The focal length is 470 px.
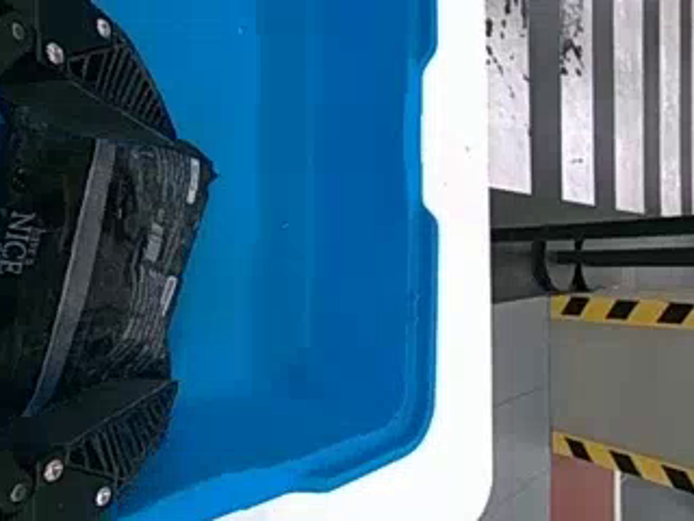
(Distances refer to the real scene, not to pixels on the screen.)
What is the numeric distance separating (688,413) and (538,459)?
2.061 feet

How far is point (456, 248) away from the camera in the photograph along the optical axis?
1.267 feet

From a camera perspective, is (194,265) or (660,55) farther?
(660,55)

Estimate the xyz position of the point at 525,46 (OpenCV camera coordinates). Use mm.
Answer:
(782, -937, 2054)

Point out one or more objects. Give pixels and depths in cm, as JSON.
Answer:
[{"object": "black packet", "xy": [107, 270], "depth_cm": 17.9}]

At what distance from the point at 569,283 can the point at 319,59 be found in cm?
229.0

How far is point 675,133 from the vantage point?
3.706 meters

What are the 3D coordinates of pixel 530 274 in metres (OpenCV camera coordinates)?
(0.810, 0.062, 2.093)

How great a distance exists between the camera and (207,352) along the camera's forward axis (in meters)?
0.241

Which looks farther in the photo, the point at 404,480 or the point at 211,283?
the point at 404,480

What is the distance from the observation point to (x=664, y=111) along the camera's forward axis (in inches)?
138.57

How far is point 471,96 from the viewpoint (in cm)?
40.3

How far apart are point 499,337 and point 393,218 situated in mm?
1786

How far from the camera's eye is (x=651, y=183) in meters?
3.308

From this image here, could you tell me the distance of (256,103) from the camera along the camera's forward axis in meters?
0.258

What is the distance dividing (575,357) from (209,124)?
2220 millimetres

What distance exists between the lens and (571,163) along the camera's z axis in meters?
2.385

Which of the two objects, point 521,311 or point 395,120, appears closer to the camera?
point 395,120
